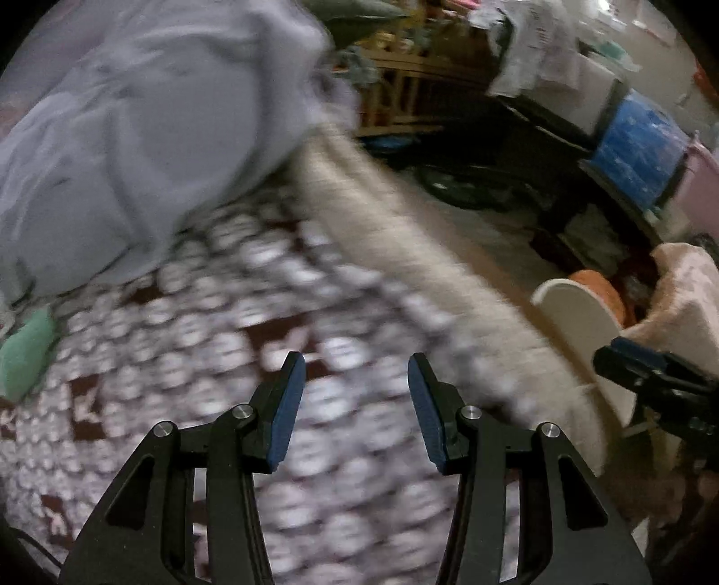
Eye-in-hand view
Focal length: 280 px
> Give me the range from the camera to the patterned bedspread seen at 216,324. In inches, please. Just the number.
7.2
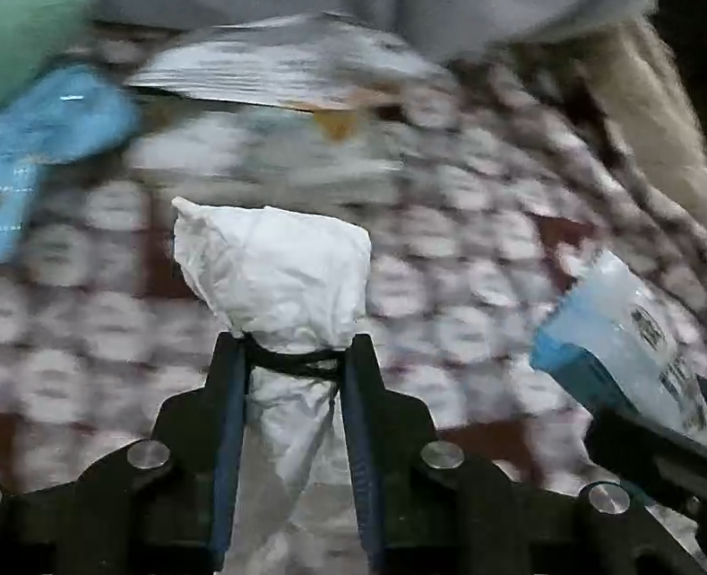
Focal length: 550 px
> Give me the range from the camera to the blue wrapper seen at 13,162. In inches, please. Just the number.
7.5
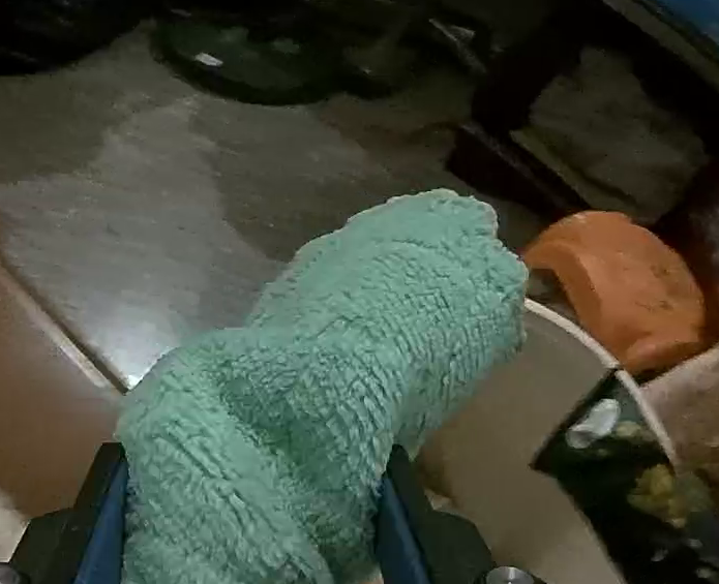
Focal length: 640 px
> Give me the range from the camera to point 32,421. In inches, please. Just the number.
7.1
